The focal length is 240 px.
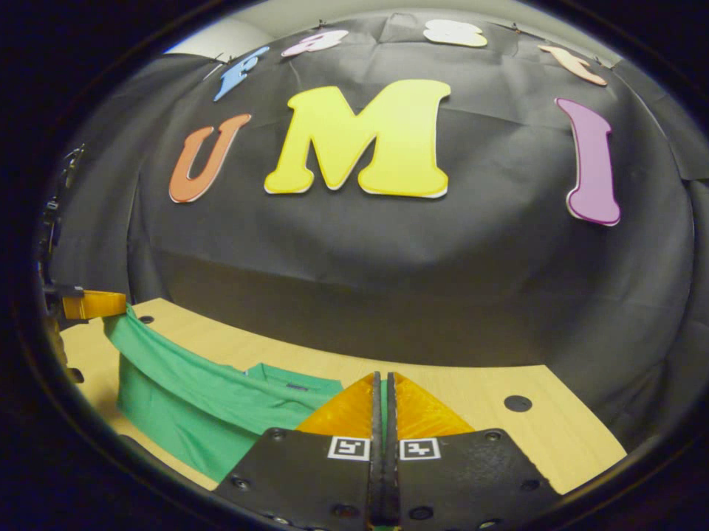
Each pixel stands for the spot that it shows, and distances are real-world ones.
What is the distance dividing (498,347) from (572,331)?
6.79 inches

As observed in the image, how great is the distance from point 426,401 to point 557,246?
1.231ft

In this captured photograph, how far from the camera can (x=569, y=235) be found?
273mm

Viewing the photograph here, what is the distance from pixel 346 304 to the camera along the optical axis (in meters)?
0.411

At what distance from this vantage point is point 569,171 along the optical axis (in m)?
0.245

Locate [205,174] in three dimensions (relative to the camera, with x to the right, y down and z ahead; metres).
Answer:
(-0.415, -0.278, 0.503)

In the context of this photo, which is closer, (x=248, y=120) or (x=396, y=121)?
(x=396, y=121)

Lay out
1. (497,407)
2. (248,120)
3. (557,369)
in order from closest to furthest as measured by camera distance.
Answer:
(497,407)
(557,369)
(248,120)

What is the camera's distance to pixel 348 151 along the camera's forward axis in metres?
0.387

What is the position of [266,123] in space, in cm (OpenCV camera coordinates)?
(-23.3, -39.7, 45.8)

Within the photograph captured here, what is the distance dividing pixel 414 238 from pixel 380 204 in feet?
0.279

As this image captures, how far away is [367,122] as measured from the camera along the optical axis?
378 mm

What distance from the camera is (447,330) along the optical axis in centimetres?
38.3

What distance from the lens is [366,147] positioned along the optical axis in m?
0.379

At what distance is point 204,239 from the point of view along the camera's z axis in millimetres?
487

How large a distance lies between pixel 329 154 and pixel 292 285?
0.936 ft

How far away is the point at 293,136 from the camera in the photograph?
424mm

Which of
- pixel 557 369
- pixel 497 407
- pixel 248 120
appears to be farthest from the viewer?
pixel 248 120

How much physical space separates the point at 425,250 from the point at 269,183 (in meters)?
0.340

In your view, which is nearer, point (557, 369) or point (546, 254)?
point (546, 254)

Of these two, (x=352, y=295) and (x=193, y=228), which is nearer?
(x=352, y=295)

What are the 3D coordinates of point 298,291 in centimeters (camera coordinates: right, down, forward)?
(-10.4, 5.4, 42.7)

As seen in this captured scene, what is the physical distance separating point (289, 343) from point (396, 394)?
433mm
